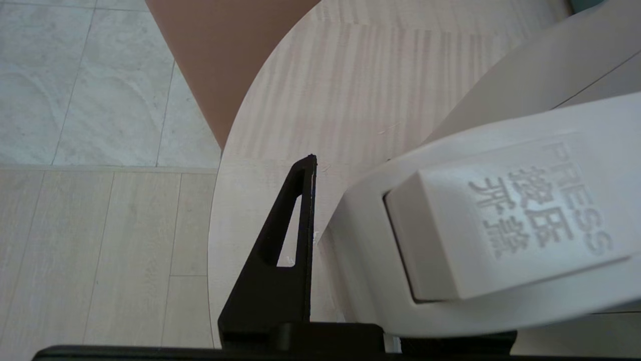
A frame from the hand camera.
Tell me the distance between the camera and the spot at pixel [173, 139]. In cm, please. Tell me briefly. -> It's roughly 105.2 cm from the lens.
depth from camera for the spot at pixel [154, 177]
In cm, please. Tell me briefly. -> Maybe 100.6 cm.
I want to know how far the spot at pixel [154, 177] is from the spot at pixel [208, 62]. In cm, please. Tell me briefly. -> About 59.4 cm.
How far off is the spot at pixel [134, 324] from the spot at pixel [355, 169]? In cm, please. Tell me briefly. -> Estimated: 91.6 cm.
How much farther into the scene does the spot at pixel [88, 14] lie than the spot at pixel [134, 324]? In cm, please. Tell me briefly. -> It's 30.0 cm deeper.
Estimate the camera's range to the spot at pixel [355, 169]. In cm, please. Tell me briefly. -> Approximately 24.6 cm.
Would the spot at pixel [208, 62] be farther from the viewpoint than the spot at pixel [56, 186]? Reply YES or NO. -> NO
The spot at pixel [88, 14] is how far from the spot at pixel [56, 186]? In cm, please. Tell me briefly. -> The distance is about 66.2 cm.
